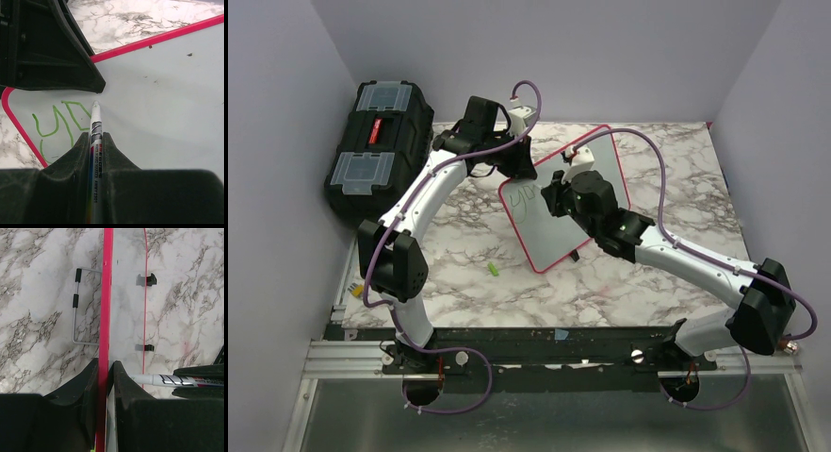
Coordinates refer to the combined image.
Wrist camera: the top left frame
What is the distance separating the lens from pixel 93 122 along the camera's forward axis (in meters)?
0.15

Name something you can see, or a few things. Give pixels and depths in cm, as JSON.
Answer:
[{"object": "white board marker", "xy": [94, 140], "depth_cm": 12.8}]

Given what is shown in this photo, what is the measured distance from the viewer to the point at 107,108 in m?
0.19

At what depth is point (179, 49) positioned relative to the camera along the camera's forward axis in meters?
0.17

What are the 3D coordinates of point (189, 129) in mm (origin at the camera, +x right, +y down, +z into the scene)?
(88, 20, 213)

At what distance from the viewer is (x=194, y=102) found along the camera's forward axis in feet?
0.64

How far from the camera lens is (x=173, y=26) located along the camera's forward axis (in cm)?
46.6

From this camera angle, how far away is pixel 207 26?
6.18 inches

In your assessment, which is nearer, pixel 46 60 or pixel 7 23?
pixel 7 23

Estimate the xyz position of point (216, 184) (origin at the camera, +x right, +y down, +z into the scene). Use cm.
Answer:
(2.0, 1.4, 3.5)

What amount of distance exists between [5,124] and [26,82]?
0.37 m

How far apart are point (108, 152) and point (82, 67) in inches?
3.25

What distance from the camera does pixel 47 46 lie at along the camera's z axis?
5.30 inches

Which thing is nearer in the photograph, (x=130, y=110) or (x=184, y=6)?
(x=130, y=110)

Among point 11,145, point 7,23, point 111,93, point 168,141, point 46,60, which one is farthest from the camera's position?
point 11,145

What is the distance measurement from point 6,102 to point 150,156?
175 millimetres

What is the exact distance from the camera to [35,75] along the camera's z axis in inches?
5.82

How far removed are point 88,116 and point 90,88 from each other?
0.04m
